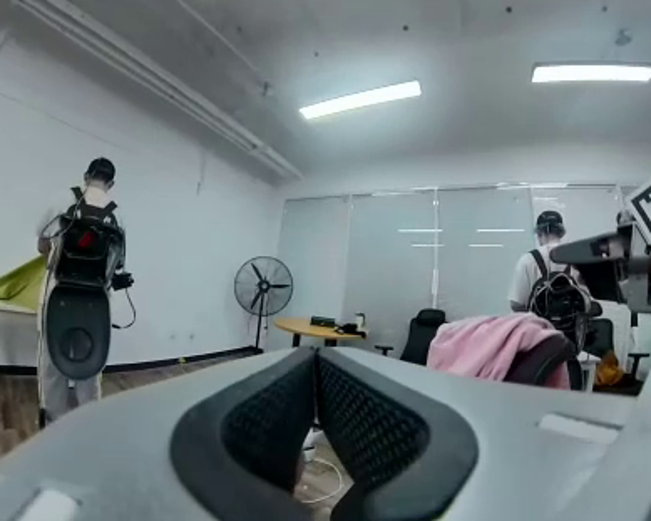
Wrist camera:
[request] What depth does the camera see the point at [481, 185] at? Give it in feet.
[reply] 8.8 ft.
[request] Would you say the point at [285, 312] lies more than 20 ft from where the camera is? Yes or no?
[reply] No.
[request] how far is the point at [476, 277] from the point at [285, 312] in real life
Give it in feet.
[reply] 8.3 ft.
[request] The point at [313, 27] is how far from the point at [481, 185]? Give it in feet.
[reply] 8.8 ft.
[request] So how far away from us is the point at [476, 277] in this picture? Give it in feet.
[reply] 8.6 ft.
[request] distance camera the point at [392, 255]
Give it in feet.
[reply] 10.1 ft.
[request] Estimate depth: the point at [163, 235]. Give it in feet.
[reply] 8.1 ft.
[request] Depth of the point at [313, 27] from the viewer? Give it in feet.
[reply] 6.9 ft.
